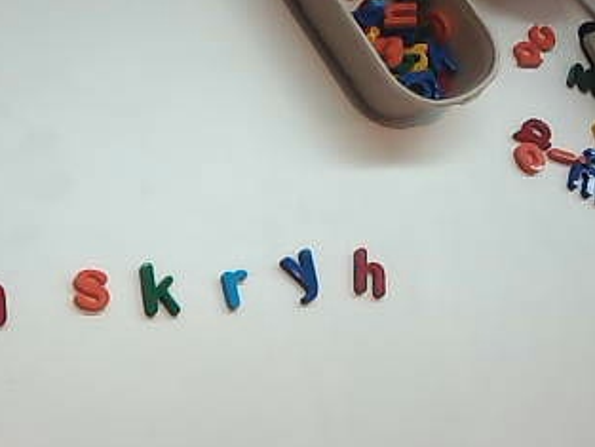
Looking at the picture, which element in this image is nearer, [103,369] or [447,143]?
[103,369]

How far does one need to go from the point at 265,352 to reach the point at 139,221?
0.356 ft

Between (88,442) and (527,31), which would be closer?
(88,442)

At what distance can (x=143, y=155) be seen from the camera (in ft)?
1.742

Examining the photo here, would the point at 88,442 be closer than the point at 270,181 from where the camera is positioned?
Yes

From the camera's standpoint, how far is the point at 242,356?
0.504 m

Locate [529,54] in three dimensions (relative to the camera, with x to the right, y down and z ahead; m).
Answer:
(0.186, -0.136, 0.731)

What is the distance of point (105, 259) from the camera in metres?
0.490

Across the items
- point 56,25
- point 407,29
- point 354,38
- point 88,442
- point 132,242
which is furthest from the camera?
point 407,29

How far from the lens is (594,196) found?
69.8cm

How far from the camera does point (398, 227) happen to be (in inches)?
23.58

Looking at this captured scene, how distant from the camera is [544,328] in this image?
2.035 ft

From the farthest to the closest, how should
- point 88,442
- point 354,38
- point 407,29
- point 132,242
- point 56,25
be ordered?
point 407,29
point 354,38
point 56,25
point 132,242
point 88,442

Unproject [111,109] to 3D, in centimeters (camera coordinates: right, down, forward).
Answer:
(-11.6, -7.1, 53.3)

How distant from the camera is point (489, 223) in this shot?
2.097 ft

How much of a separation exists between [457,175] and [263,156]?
156 millimetres

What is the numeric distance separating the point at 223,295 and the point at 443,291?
163 mm

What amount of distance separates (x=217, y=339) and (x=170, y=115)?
15.1cm

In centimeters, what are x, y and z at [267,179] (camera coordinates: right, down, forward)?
(-2.0, -2.9, 56.5)

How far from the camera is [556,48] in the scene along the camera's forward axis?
75.6 cm

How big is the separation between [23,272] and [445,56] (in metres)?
0.354

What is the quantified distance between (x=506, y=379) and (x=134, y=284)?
26.0cm

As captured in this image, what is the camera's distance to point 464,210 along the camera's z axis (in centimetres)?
63.4
